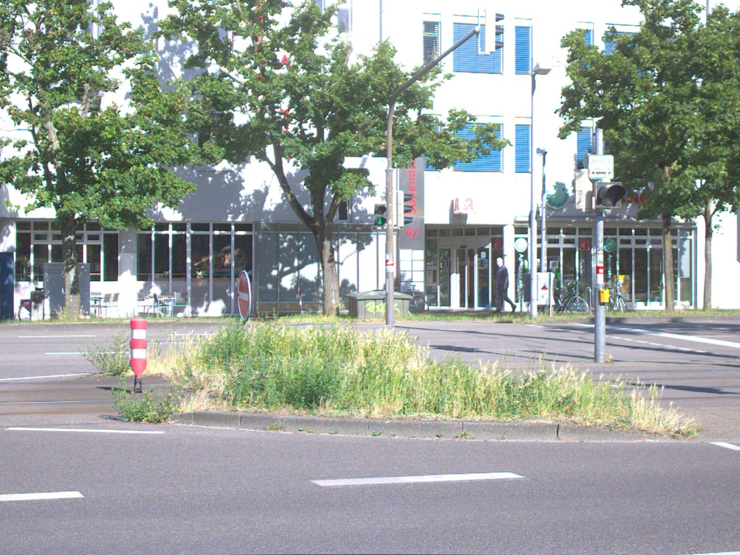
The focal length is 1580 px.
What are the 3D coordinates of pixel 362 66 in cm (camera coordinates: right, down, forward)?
(-20, -575, 4355)

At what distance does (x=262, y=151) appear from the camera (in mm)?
43892

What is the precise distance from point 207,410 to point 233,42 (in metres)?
32.5

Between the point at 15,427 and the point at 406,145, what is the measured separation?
29.7 metres

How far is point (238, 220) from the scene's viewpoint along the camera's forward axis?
50104mm

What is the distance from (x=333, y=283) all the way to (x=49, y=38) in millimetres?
14413

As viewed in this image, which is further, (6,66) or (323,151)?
(323,151)

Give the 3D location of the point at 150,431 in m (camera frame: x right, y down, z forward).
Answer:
(-1.86, 1.30, 13.43)

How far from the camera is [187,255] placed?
49.7 m

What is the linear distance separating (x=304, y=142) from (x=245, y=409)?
28985 mm

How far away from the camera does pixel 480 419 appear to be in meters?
13.3

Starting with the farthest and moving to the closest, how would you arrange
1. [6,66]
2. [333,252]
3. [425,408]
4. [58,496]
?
[333,252]
[6,66]
[425,408]
[58,496]

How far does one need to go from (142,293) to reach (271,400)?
35.8 m

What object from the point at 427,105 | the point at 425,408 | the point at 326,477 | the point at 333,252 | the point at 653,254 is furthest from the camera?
the point at 653,254

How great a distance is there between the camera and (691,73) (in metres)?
41.3

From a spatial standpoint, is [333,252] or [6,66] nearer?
[6,66]

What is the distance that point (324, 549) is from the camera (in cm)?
824

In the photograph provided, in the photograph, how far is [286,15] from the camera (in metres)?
44.4

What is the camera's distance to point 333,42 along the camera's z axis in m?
45.0

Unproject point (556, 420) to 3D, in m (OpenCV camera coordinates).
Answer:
(1.55, 1.19, 13.26)

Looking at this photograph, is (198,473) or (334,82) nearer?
(198,473)

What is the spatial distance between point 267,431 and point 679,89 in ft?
98.0

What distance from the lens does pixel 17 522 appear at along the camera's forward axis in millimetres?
9026
